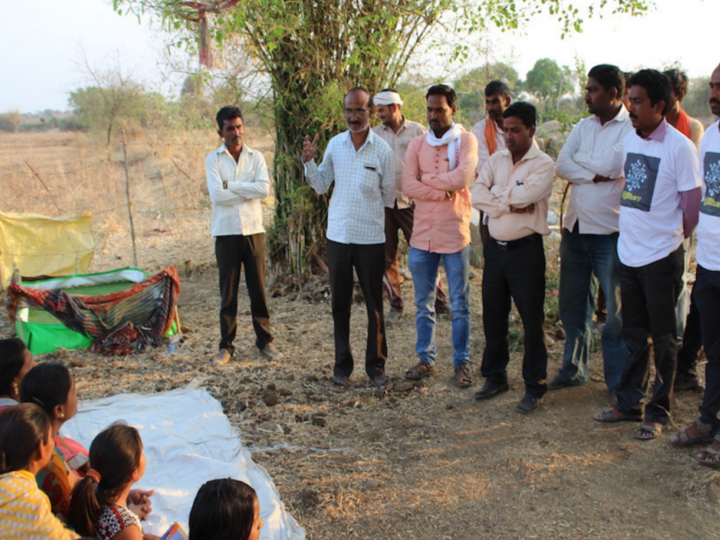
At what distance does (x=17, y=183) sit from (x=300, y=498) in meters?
9.64

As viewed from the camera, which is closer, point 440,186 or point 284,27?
point 440,186

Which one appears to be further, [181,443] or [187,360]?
[187,360]

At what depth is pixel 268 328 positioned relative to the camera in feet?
17.4

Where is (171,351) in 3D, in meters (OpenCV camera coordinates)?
(-1.64, 0.71, 5.49)

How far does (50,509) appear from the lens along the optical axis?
2145mm

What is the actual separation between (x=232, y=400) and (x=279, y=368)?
0.68 meters

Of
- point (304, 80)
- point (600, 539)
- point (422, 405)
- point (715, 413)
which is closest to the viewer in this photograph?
point (600, 539)

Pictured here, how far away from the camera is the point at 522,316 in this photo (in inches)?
158

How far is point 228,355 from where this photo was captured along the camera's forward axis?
5189mm

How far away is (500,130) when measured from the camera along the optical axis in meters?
5.07

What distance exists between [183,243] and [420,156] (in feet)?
20.2

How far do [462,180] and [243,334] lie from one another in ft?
8.90

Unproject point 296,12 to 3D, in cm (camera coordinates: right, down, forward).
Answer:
(-63, -254, 622)

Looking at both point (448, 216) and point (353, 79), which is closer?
point (448, 216)

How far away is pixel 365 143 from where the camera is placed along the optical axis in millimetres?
4387

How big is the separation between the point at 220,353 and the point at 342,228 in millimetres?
1630

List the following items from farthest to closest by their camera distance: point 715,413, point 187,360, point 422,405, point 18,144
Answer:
point 18,144
point 187,360
point 422,405
point 715,413

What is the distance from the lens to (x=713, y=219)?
10.1 feet

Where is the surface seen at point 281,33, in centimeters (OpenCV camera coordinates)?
(-74, -221, 588)

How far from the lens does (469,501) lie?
311 cm

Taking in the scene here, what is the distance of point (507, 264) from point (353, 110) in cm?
149

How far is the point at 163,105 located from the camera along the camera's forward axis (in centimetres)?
1918
